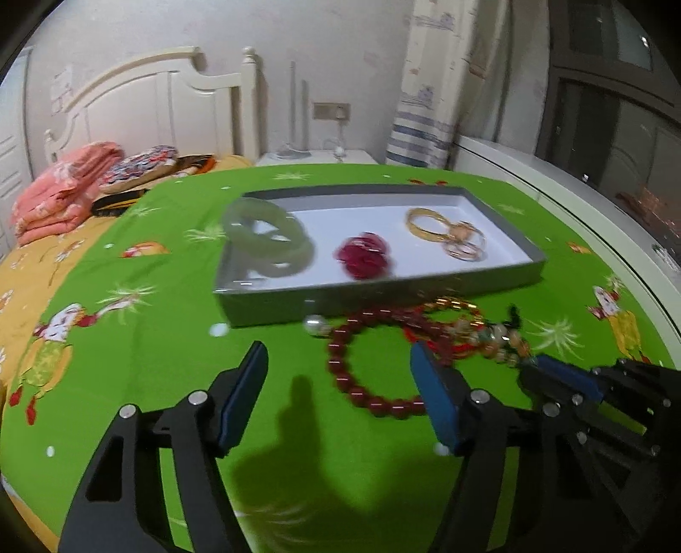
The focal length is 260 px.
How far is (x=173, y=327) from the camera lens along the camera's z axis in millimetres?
166

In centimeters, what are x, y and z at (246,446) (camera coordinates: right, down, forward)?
(-4.9, 8.7, 11.1)

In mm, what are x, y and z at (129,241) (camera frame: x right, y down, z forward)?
(-269, -49, 254)

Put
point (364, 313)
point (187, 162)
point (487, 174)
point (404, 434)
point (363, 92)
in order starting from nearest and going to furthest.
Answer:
point (404, 434) < point (364, 313) < point (487, 174) < point (187, 162) < point (363, 92)

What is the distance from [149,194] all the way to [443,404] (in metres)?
0.54

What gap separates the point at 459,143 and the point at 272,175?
654 mm

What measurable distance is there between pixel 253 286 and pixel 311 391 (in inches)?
3.93

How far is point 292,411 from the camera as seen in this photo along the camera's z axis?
0.426 ft

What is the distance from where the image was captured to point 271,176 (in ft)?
1.37

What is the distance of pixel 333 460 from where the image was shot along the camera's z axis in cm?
11.0

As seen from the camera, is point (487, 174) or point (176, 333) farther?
point (487, 174)

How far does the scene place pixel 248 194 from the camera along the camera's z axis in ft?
0.91

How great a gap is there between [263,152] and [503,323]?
129.9 centimetres

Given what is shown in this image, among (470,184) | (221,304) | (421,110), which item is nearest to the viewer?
(221,304)

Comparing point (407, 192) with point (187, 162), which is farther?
point (187, 162)

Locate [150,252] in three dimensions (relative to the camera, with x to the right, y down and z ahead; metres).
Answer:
(-0.211, -0.031, 0.236)

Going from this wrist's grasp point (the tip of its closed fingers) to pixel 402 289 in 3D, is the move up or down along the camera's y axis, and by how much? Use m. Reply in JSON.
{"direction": "up", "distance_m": 0.029}

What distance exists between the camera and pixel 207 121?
3.196 feet

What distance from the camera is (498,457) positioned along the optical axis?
0.155 ft

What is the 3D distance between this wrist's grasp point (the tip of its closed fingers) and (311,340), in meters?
0.04

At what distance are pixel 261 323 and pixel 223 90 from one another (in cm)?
124.5

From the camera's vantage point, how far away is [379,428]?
0.407 feet

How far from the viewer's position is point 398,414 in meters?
0.12

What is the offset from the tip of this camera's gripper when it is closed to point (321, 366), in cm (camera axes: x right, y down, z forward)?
(-1.0, 1.8, 2.3)

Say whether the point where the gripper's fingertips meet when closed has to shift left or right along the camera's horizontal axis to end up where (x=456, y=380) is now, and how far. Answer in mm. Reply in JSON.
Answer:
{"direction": "right", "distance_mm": 44}

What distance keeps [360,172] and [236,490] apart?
468mm
